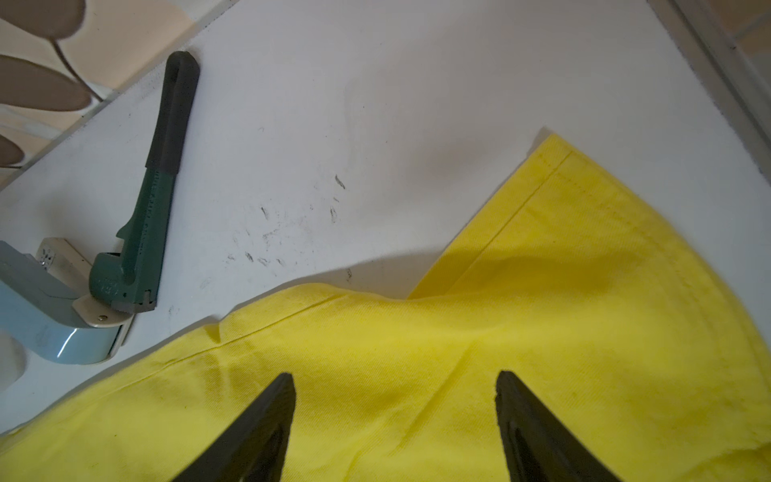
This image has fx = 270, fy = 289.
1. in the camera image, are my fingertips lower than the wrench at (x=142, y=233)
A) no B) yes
B
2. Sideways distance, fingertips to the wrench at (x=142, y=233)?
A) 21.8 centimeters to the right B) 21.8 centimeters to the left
B
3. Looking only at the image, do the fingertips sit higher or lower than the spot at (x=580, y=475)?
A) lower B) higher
B
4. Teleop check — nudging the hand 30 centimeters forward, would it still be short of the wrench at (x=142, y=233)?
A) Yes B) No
B
